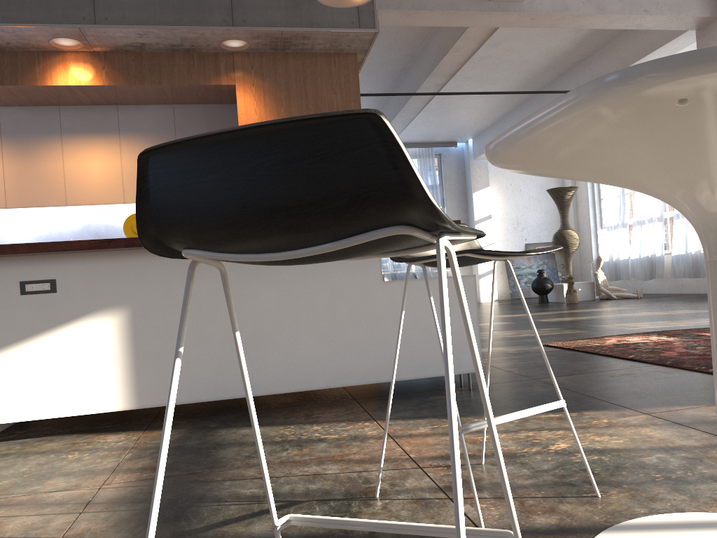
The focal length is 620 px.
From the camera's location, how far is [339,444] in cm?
255

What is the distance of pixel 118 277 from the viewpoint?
3114 mm

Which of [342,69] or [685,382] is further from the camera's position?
[342,69]

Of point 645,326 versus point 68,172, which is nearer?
point 68,172

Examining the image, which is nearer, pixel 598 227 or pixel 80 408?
pixel 80 408

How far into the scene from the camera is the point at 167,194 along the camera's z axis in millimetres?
723

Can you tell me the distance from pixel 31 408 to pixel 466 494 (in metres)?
2.29

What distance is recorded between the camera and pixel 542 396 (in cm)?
324

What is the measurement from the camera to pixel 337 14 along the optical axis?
197 inches

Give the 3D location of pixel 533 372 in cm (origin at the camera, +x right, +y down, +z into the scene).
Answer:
(96, 58, 403)

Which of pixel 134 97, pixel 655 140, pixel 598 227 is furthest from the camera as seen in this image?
pixel 598 227

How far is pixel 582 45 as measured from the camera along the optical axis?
9.25 meters

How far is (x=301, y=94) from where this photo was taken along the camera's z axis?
213 inches

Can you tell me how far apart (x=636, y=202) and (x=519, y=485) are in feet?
41.4

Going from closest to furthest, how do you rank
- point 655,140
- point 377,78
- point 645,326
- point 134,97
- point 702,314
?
point 655,140, point 134,97, point 645,326, point 702,314, point 377,78

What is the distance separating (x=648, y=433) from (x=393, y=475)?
1.03m

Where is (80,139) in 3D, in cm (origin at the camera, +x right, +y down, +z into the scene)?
(-273, -128, 555)

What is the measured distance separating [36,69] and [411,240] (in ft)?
17.6

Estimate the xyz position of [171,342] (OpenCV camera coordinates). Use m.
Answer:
(-1.09, 0.30, 3.16)

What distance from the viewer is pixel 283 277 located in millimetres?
3285

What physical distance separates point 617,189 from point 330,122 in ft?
47.6

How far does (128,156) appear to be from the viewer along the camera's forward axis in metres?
5.64

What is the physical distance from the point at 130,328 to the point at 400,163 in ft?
9.28
